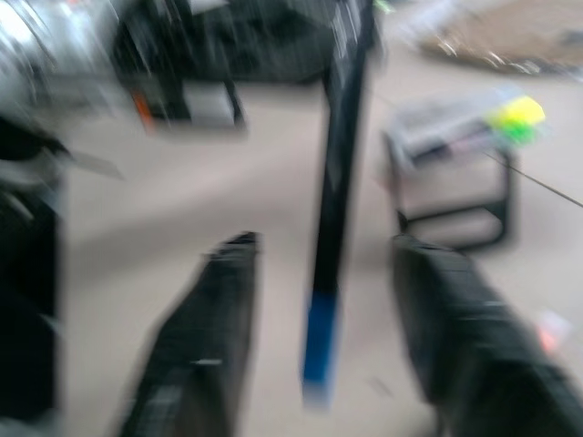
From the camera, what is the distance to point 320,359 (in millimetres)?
100

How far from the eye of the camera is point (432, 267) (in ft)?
0.235

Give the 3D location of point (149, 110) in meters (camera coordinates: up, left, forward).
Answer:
(0.044, 0.055, 0.144)

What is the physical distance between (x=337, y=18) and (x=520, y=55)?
43.4 centimetres

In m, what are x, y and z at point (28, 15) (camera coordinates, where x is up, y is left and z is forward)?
(0.098, 0.123, 0.168)

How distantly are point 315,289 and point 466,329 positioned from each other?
1.70 inches

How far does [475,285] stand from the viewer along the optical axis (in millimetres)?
68

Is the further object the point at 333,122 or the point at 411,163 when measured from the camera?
the point at 411,163

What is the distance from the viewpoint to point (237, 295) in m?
0.073

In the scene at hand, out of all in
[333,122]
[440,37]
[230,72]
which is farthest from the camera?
[440,37]

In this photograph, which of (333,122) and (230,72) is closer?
(333,122)

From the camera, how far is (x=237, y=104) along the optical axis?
13.5 centimetres

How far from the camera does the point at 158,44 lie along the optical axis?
125 mm

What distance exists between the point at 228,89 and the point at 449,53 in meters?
0.453

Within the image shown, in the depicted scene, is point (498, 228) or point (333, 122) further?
point (498, 228)

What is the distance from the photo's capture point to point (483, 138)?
217 millimetres

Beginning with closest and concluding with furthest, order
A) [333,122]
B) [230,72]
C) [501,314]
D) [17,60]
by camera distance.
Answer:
1. [501,314]
2. [333,122]
3. [230,72]
4. [17,60]

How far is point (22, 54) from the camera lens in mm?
173

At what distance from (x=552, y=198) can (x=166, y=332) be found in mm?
297

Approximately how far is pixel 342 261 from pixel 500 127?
17.8 cm

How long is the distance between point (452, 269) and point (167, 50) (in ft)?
0.379

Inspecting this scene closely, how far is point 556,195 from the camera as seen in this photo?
0.862 ft

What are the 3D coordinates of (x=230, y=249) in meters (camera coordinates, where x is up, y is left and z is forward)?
(-0.008, 0.014, 0.090)
